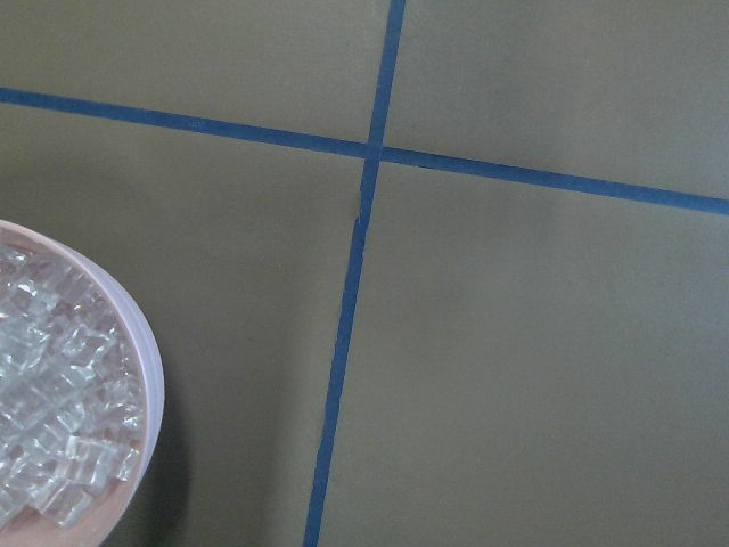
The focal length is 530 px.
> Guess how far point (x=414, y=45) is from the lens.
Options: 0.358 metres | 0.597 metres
0.358 metres
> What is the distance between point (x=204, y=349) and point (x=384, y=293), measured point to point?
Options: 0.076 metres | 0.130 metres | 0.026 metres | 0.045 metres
0.130 metres
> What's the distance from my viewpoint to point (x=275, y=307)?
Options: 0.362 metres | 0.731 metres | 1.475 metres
0.362 metres
